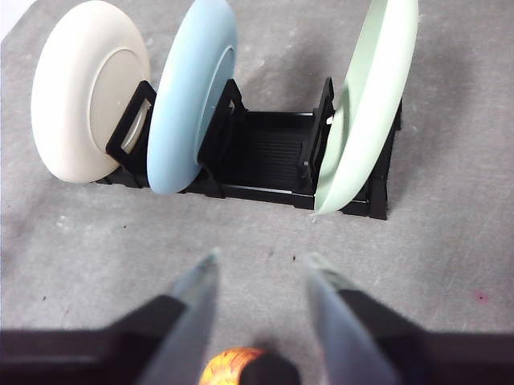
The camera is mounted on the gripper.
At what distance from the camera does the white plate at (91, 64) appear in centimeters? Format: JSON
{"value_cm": 34.9}
